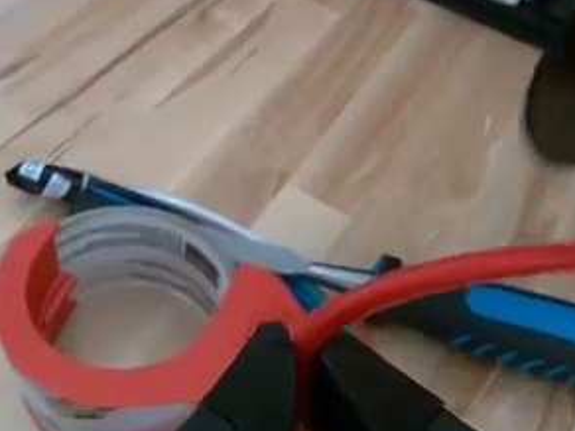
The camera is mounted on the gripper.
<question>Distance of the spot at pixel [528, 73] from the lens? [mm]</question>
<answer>The spot at pixel [528, 73] sits about 450 millimetres away.</answer>
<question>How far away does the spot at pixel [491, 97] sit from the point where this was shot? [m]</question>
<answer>Maybe 0.425 metres.</answer>
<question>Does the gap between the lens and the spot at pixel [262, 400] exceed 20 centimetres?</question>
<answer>no</answer>
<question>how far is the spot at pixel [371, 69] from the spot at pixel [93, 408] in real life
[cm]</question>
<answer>It comes to 30.1 centimetres.</answer>
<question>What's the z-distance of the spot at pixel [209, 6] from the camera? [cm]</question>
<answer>Estimated at 43.3 centimetres.</answer>
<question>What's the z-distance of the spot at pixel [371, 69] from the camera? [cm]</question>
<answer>42.0 centimetres.</answer>
